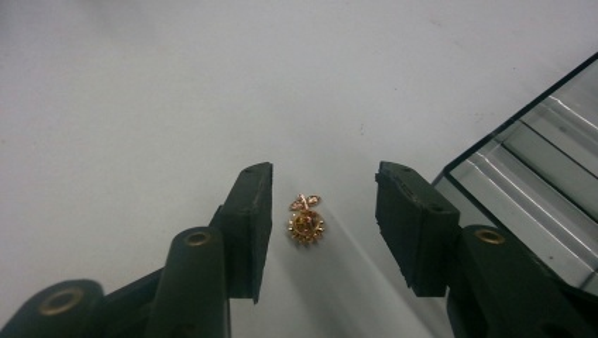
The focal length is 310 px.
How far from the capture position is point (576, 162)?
0.14 metres

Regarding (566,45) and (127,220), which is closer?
(127,220)

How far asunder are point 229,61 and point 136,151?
72 millimetres

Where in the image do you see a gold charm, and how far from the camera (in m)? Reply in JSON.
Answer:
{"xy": [305, 223], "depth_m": 0.127}

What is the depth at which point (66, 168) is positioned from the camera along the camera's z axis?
5.48 inches

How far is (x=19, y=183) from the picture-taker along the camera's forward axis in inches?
5.31

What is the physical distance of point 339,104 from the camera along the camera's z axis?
16.2cm

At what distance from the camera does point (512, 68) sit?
180mm

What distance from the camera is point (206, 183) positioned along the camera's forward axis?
137mm

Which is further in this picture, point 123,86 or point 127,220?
point 123,86

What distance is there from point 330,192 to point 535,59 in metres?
0.16

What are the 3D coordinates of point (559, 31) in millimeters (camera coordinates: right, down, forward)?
(169, -89, 197)

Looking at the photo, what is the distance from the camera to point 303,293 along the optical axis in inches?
4.57

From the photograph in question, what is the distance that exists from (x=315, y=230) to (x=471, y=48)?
15.4 centimetres

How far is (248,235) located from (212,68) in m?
0.13

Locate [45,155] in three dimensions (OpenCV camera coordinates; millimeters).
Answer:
(-118, -6, 142)

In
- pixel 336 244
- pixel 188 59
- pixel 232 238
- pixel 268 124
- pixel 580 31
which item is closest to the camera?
pixel 232 238

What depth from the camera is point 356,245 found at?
12.5 centimetres
